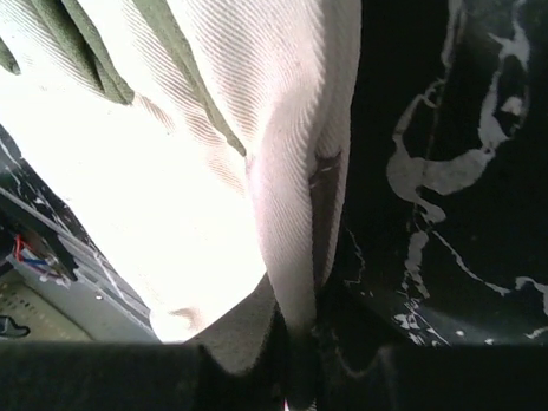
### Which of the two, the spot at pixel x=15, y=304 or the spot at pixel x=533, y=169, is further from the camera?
The spot at pixel x=15, y=304.

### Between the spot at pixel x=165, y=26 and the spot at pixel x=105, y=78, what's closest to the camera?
The spot at pixel x=165, y=26.

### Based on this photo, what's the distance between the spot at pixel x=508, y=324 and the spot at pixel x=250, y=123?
About 7.9 cm.

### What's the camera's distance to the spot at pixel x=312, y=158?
About 8.4 cm.

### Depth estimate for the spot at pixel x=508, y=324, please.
About 11.0 cm.

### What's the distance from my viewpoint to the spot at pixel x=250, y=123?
About 9.3 cm.

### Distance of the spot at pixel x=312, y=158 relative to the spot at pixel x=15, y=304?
About 81.1 cm.

